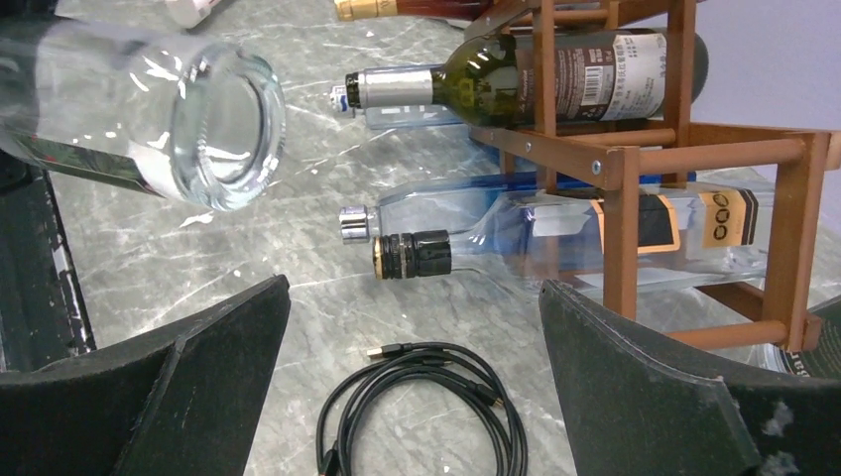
Suppose the image were accidentally flipped horizontally. Would the silver cap located at (351, 213) then show up to the left or right of the wine bottle located at (608, 61)?
Right.

If a robot asked for the item further left, in the camera's view, chose wrongly, which did it take, the silver cap located at (351, 213) or the wine bottle located at (608, 61)?
The wine bottle.

